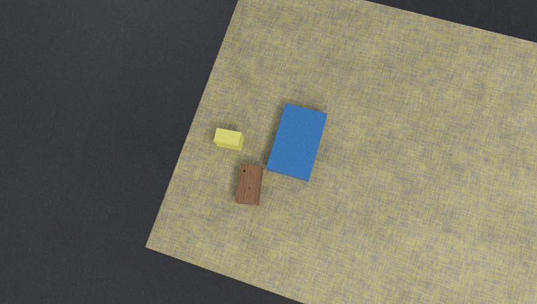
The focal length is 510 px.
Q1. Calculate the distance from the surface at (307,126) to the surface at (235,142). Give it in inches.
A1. 5.6

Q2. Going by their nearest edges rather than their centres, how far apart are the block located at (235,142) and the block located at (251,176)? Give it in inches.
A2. 1.3

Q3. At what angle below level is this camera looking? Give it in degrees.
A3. 76

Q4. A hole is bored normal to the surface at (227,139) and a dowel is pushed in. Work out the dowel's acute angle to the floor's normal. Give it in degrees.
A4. 0

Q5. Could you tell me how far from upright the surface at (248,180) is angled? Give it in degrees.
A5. 90

